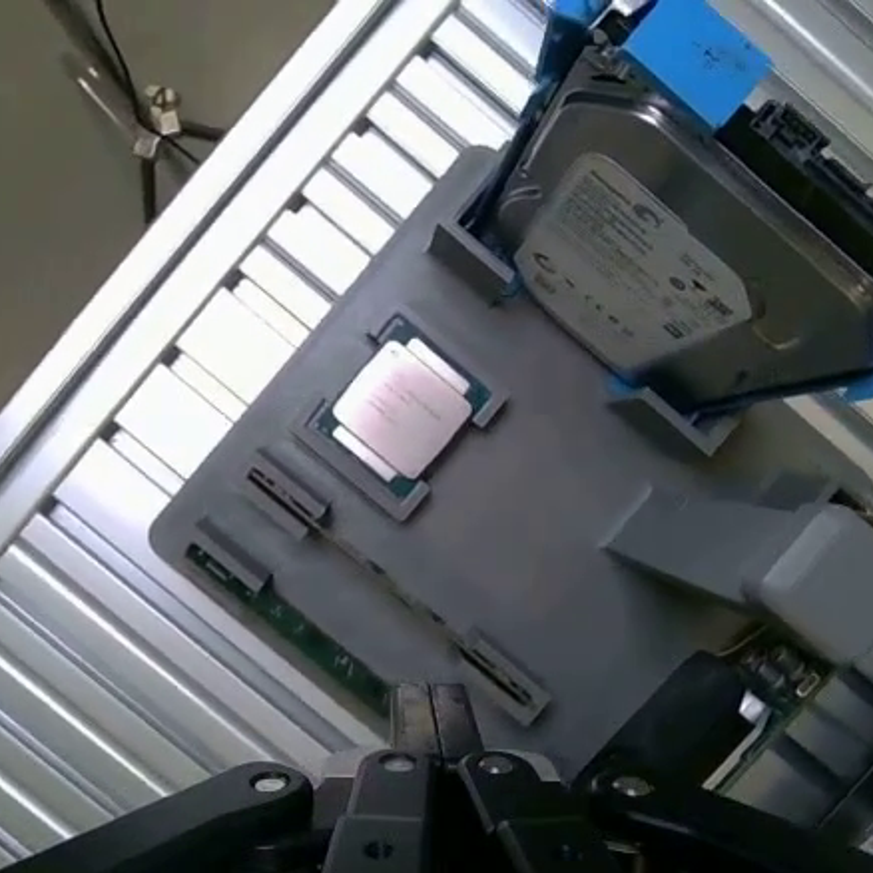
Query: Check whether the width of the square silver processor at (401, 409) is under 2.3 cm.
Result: no
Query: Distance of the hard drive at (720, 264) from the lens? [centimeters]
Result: It's roughly 19.1 cm from the lens.
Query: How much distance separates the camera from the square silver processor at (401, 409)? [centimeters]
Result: Approximately 29.7 cm.
